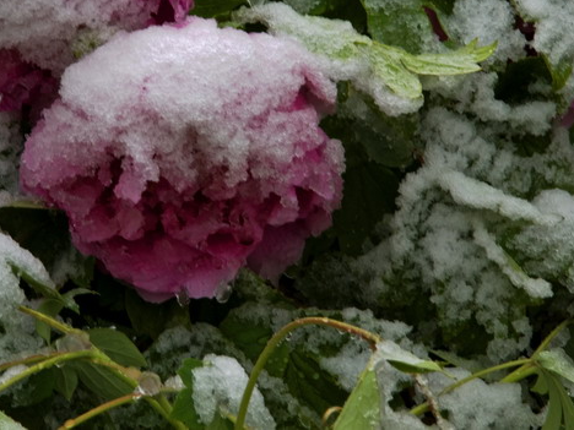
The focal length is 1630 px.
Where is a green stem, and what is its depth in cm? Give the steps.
Position in the image: (470, 379)
Endpoints: (411, 411), (529, 358)
Span in the image = sqrt((529 - 411)^2 + (411 - 358)^2) = 129 px
Real span ≈ 5.6 cm
Distance from the camera = focal length * real span / span in the image = 1630 * 5.6 / 129 = 70.8 cm
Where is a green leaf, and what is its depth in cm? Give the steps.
Position in the image: (366, 50)
Endpoints: (236, 16), (476, 70)
Span in the image = sqrt((476 - 236)^2 + (70 - 16)^2) = 246 px
Real span ≈ 10.6 cm
Distance from the camera = focal length * real span / span in the image = 1630 * 10.6 / 246 = 70.2 cm
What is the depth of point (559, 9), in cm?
72.4
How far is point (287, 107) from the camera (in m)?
0.673
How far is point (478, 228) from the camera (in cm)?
73.9
